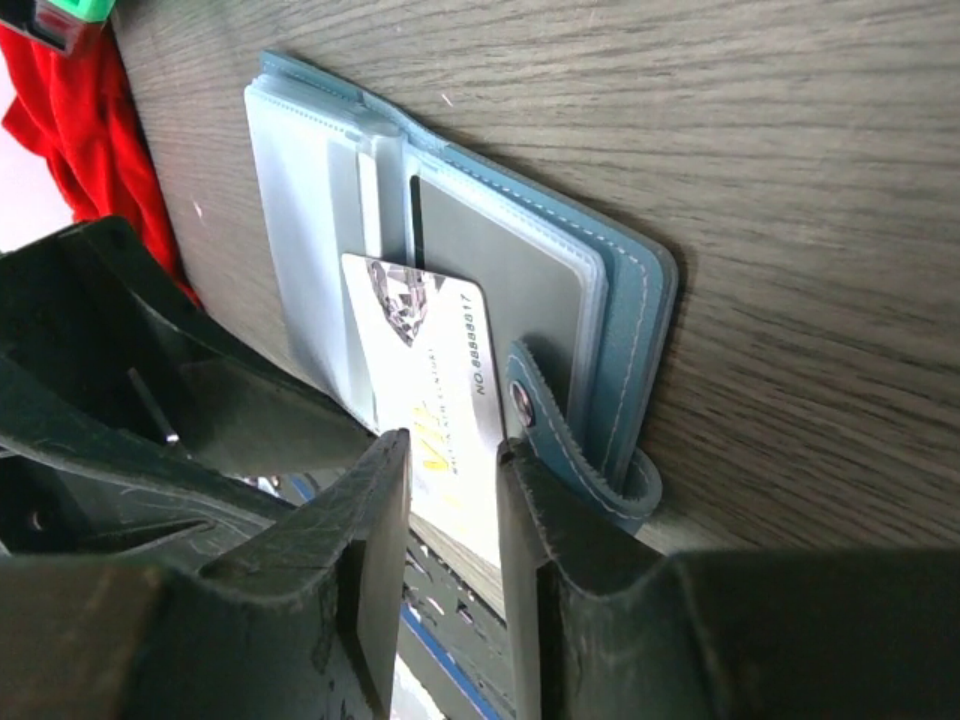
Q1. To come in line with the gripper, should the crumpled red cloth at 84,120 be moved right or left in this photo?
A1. right

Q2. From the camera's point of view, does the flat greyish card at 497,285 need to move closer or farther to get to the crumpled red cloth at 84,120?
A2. farther

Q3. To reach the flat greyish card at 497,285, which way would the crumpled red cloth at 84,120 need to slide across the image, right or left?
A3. right

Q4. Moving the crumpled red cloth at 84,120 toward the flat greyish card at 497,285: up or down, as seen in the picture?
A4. down

